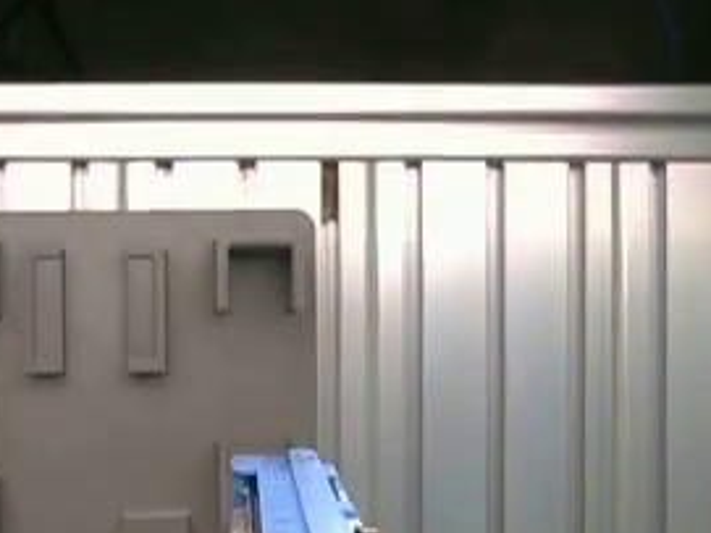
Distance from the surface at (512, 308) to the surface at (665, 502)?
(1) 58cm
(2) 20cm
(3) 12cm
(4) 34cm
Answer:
3
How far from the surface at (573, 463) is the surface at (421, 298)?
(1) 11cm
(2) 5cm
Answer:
1
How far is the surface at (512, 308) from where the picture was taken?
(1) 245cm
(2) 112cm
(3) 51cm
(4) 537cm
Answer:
3
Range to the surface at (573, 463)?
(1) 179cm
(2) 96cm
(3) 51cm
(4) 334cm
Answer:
3
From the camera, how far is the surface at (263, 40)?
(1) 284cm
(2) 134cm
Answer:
2
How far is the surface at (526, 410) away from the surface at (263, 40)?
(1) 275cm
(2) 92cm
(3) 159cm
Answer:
2
